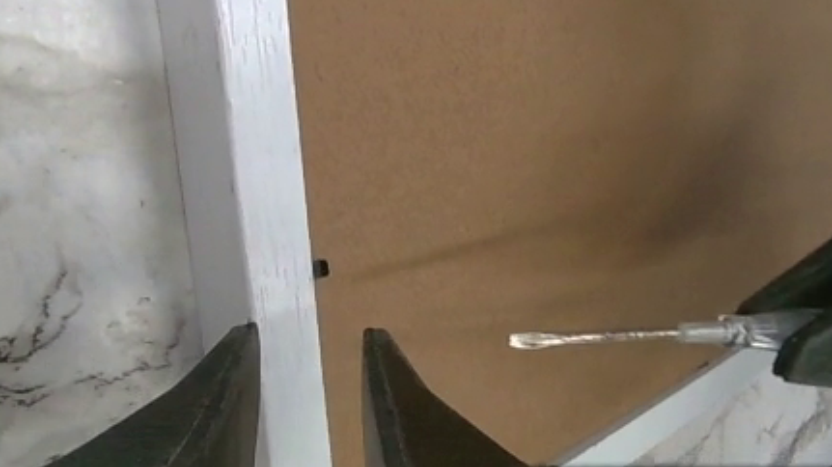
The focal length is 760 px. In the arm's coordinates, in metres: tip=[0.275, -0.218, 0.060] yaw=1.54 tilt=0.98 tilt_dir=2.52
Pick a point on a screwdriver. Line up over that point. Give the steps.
Screwdriver: at (744, 330)
Where the gripper would land: (219, 317)
Gap right in the image ≈ 0.116 m
Gap up in the image ≈ -0.008 m
Image right, in the arm's axes = (cos(yaw), sin(yaw)) = (cos(1.54), sin(1.54)) = (0.031, 1.000)
Image up, in the arm's axes = (-sin(yaw), cos(yaw)) = (-1.000, 0.031)
Move = gap right × image right + gap up × image up = 0.116 × (0.031, 1.000) + (-0.008) × (-1.000, 0.031) = (0.012, 0.116) m
New position = tip + move = (0.275, -0.218) + (0.012, 0.116) = (0.287, -0.102) m
Distance to move = √(0.012² + 0.116²) = 0.117 m
Already lined up (within 0.02 m)? 0.117 ≥ 0.02, so no
